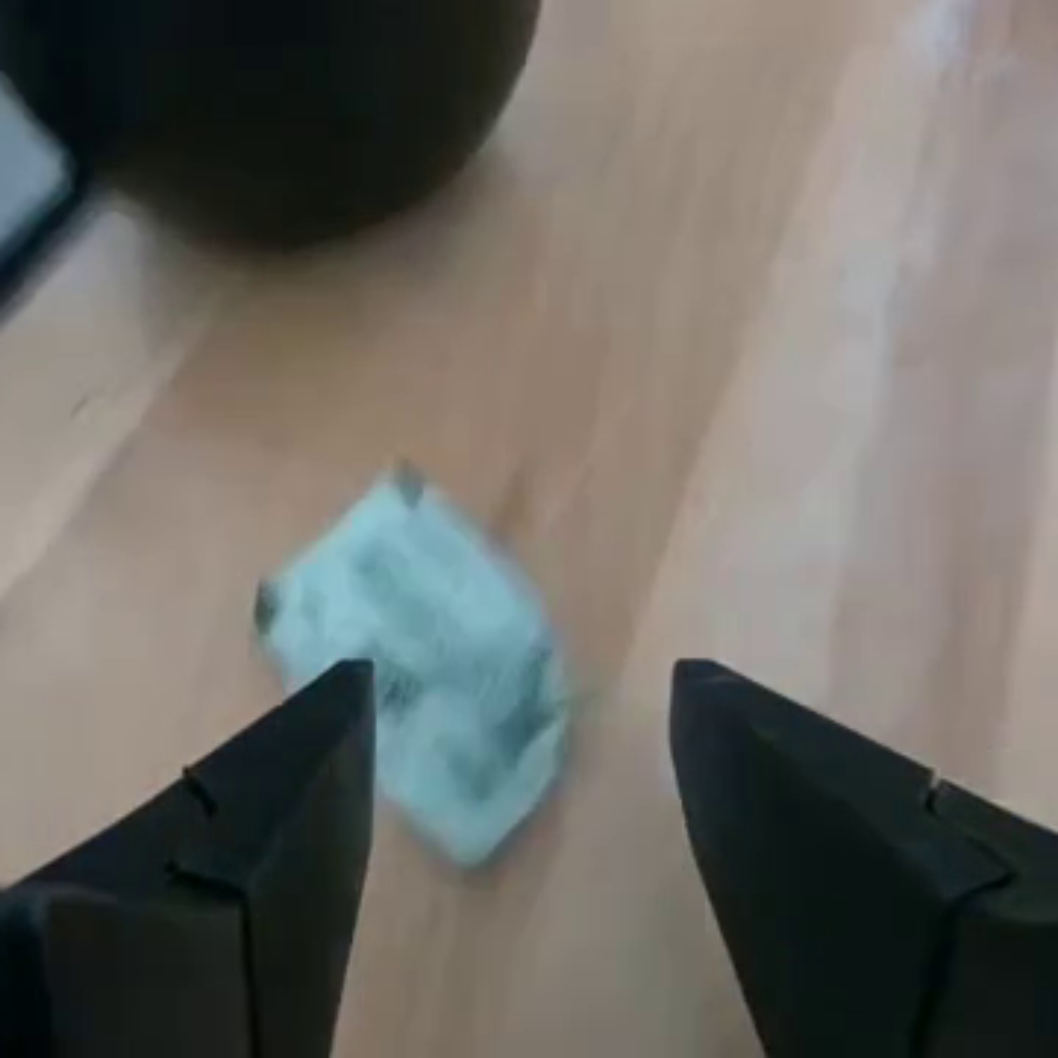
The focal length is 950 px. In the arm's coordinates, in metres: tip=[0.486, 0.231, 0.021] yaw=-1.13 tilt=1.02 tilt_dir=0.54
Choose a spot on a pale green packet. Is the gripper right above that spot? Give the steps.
Pale green packet: at (401, 592)
Spot straight below the gripper: (527, 739)
Gap right in the picture ≈ -0.016 m
Gap up in the picture ≈ 0.022 m
Picture right, in the arm's axes = (cos(yaw), sin(yaw)) = (cos(-1.13), sin(-1.13)) = (0.427, -0.904)
Picture up, in the arm's axes = (-sin(yaw), cos(yaw)) = (0.904, 0.427)
Move = gap right × picture right + gap up × picture up = -0.016 × (0.427, -0.904) + 0.022 × (0.904, 0.427) = (0.013, 0.024) m
Target = tip + move = (0.486, 0.231) + (0.013, 0.024) = (0.499, 0.255) m
Length of the move = √(0.013² + 0.024²) = 0.027 m
Lined up (within 0.02 m)? 0.027 ≥ 0.02, so no
